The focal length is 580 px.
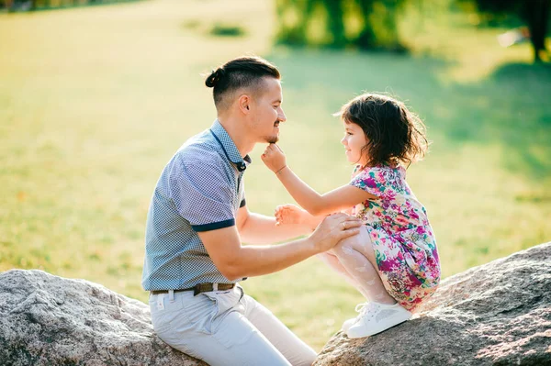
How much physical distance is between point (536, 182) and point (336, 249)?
9.33m

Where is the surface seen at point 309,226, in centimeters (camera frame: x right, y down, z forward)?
(23, 30, 400)

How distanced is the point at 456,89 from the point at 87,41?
55.6ft

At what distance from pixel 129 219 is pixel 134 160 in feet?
11.1

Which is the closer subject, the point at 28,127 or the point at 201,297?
the point at 201,297

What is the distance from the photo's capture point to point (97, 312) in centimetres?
352

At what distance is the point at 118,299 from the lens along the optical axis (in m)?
3.77

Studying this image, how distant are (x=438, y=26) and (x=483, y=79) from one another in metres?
20.3

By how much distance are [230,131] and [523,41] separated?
2912 centimetres

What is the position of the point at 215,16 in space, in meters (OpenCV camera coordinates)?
(-3.86, -10.73, 37.38)

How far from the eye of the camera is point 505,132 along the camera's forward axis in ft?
48.4

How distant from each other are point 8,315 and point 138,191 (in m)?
7.23

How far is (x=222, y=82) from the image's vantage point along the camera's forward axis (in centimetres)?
362

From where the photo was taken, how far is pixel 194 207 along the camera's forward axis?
318 centimetres

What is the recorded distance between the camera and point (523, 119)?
620 inches

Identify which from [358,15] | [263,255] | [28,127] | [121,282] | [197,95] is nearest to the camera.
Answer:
[263,255]

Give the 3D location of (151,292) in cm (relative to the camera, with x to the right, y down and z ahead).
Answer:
(-75, 66, 353)

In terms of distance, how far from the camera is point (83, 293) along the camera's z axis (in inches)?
142

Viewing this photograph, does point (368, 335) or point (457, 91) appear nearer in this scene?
point (368, 335)

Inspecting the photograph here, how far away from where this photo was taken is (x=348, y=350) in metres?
3.50

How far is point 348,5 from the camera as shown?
27328 mm

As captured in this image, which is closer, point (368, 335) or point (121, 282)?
point (368, 335)

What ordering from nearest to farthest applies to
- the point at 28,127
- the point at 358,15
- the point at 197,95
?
1. the point at 28,127
2. the point at 197,95
3. the point at 358,15
